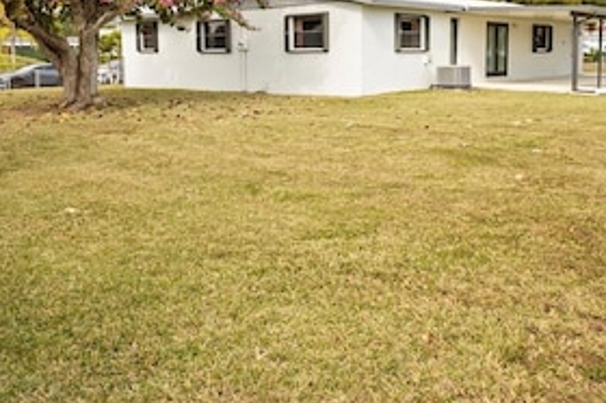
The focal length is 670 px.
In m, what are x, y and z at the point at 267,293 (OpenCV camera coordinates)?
(-0.18, 0.46, 3.60)

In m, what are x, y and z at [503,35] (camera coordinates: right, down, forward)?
(6.64, -5.49, 21.16)

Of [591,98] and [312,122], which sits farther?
[591,98]

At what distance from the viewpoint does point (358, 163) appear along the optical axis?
7.20 metres

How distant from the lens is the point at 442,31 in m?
18.8

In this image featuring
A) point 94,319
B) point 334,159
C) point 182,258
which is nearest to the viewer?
point 94,319

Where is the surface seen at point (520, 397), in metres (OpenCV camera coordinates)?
(0.81, 0.71, 2.54)

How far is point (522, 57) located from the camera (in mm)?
22285

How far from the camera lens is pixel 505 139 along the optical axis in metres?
8.66

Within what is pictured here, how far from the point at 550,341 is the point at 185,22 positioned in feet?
60.7

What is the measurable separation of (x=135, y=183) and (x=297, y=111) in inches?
278

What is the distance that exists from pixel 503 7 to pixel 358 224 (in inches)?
604

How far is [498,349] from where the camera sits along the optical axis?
9.53 ft

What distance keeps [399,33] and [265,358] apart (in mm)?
15856

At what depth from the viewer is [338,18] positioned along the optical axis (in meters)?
16.8

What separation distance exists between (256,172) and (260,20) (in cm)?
1247

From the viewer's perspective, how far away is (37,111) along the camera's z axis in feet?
47.9

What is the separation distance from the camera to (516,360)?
281 centimetres

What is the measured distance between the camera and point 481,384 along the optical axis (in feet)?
8.66

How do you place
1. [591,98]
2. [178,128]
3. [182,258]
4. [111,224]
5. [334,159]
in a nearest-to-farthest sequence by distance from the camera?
1. [182,258]
2. [111,224]
3. [334,159]
4. [178,128]
5. [591,98]

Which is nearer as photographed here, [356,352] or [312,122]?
[356,352]

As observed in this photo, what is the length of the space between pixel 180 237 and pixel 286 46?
1414 centimetres

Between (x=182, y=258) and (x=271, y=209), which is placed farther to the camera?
(x=271, y=209)
